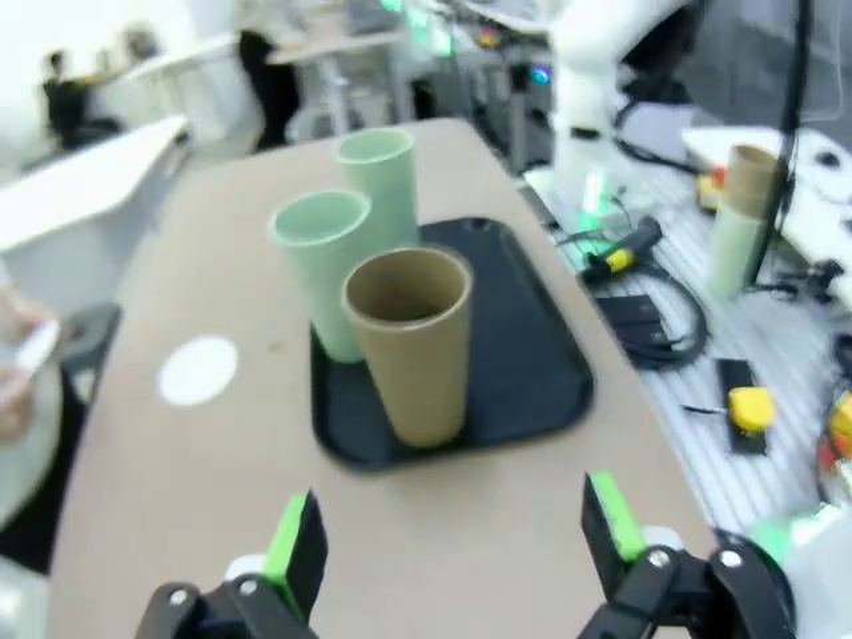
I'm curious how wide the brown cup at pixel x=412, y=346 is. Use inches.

3.0

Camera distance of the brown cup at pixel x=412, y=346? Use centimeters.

30.5

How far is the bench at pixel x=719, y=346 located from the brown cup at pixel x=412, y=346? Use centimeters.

55.7

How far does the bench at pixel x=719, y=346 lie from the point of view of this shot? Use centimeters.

63.4

